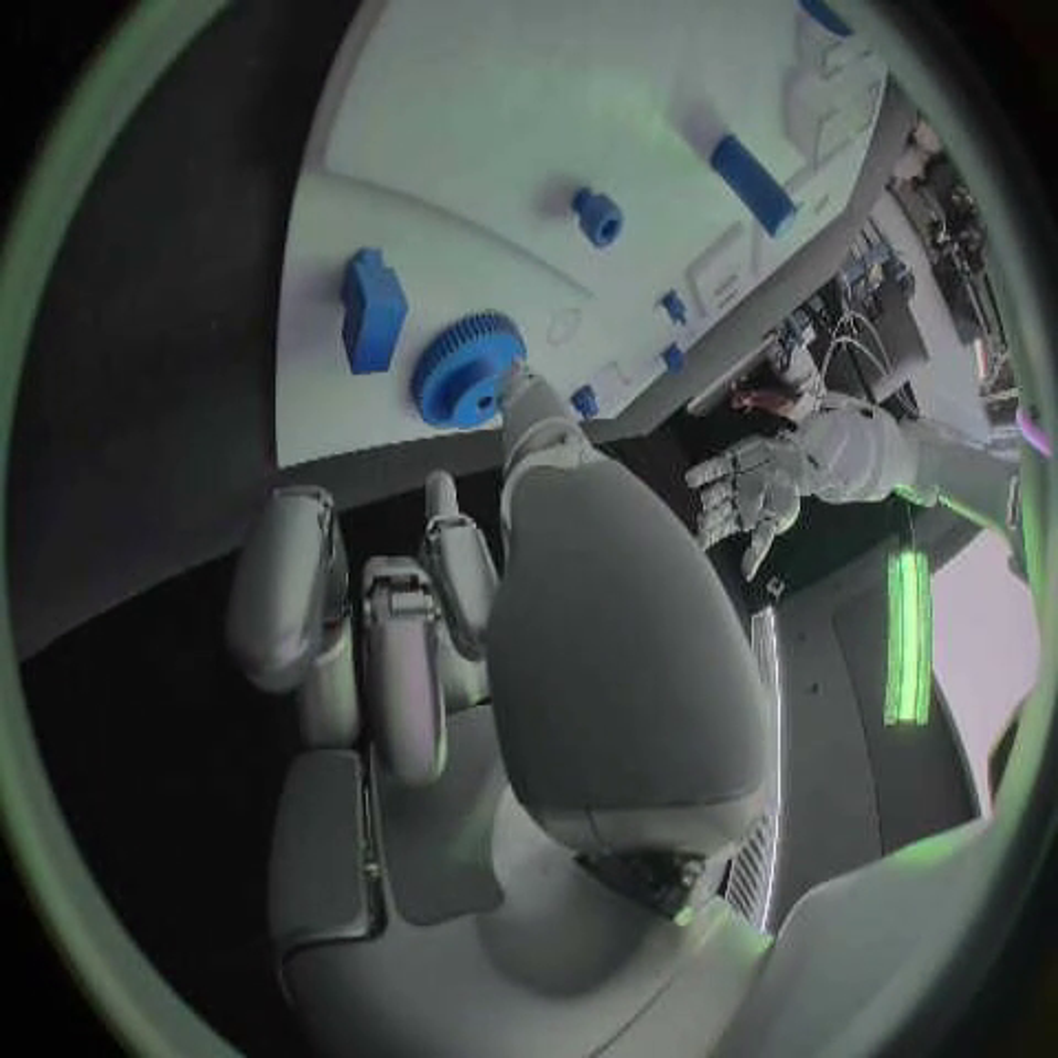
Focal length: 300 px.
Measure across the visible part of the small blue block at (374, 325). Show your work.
Physical size ≈ 3.2 cm
Opposite edges: (371, 249), (377, 373)
Size in pixels = √((377 − 371)² + (373 − 249)²) = 124 px
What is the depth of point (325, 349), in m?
0.089
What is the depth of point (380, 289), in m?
0.066
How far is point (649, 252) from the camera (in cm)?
12.8
